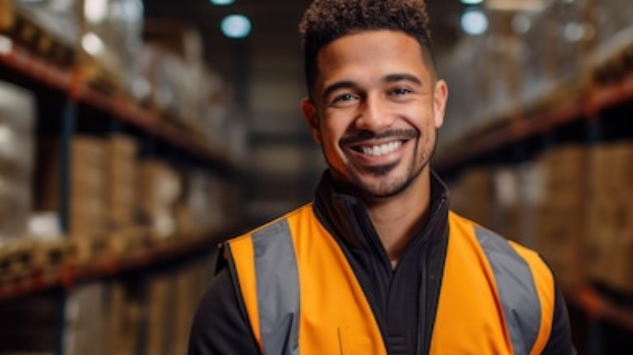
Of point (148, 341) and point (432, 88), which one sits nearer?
point (432, 88)

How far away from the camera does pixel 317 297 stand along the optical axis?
2052mm

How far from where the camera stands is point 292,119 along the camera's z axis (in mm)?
17048

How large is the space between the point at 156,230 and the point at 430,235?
19.0 ft

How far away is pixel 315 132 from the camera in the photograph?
2322 mm

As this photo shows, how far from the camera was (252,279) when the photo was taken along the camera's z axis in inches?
81.0

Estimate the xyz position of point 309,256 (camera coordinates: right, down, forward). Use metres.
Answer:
(-0.02, 0.21, 2.14)

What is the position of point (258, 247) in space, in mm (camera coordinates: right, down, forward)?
(-155, 189, 2158)

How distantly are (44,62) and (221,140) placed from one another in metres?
7.95

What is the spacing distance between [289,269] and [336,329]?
0.67 feet

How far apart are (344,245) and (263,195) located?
14.8 m

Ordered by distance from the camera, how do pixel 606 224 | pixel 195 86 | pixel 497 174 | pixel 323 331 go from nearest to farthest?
1. pixel 323 331
2. pixel 606 224
3. pixel 497 174
4. pixel 195 86

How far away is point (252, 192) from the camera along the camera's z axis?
16.9 meters

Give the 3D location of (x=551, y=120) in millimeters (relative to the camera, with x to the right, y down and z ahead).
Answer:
(1771, -430, 5921)

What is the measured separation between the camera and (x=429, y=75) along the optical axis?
7.35 feet

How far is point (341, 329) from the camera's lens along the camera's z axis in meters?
2.01

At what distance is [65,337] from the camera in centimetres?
516

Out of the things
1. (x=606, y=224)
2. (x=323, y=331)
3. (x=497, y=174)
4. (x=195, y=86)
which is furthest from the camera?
(x=195, y=86)

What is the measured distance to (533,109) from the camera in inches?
248

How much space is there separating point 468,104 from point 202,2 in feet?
21.7

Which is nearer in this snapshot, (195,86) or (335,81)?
(335,81)

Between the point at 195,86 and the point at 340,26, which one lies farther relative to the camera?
the point at 195,86

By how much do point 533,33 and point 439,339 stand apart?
190 inches
